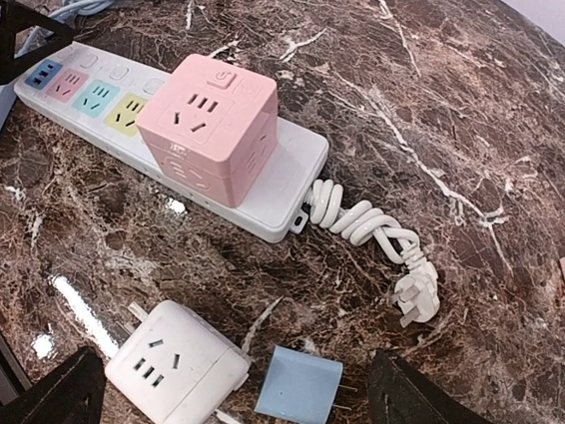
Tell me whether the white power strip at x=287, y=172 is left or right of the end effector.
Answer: Right
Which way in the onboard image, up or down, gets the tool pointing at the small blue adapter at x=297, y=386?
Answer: Down
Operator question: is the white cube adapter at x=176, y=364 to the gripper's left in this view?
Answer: Yep
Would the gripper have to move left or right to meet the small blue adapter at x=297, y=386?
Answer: Right
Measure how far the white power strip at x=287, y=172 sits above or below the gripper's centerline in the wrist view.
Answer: 0.8cm up
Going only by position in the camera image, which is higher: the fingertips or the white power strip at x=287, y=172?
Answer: The white power strip at x=287, y=172
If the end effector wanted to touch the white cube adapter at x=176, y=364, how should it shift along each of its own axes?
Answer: 3.0cm left / 5.2cm down / 4.0cm forward
